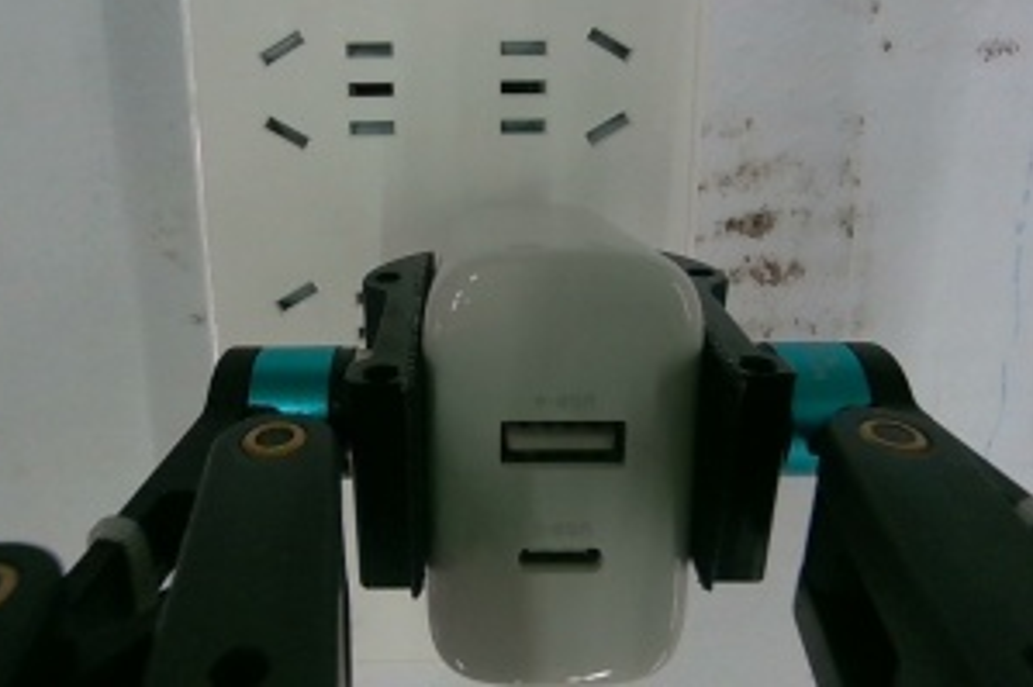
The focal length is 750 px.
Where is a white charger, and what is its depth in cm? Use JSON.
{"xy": [564, 319], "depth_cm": 7.9}
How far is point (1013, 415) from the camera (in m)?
0.171
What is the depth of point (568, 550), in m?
0.084
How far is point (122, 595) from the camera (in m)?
0.064
